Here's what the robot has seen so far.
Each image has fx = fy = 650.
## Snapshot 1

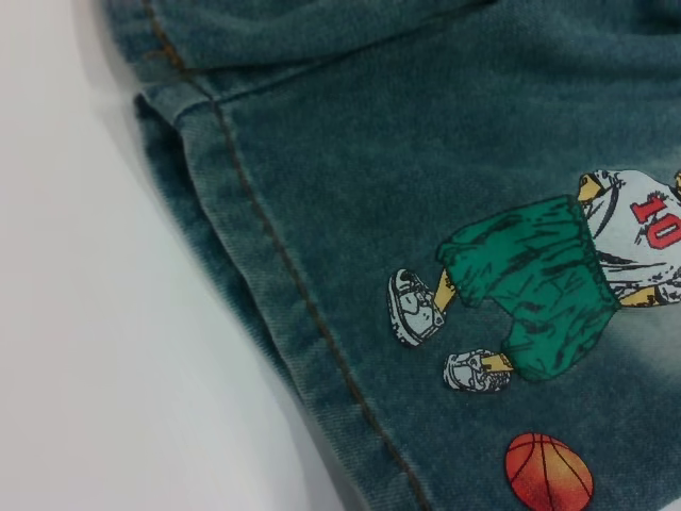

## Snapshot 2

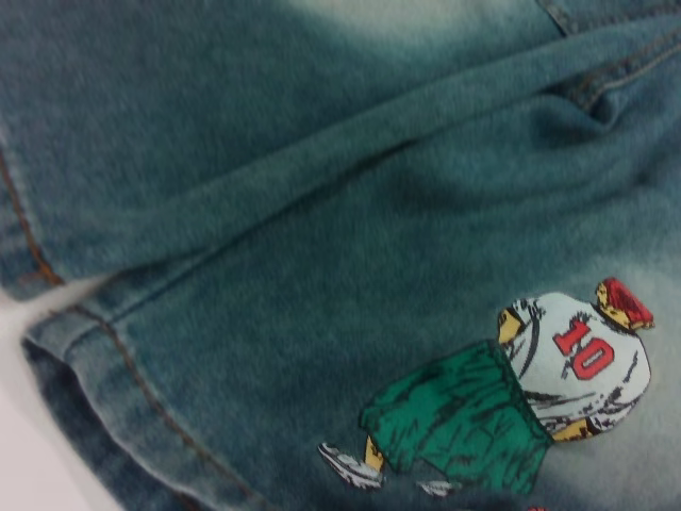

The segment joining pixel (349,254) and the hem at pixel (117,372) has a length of 3.6 inches.
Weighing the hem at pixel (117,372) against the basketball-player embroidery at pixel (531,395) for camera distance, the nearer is the hem.
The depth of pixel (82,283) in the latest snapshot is 7.9 inches.
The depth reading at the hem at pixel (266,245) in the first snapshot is 8.0 inches.
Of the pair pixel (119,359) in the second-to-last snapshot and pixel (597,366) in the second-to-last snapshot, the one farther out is pixel (597,366) in the second-to-last snapshot.
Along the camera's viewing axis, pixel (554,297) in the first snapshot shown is 9.4 inches out.
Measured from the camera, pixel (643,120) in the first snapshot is 10.8 inches away.
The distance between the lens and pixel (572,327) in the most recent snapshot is 10.4 inches.
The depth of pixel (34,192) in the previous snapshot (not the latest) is 7.2 inches.
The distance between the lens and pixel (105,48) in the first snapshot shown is 7.9 inches.
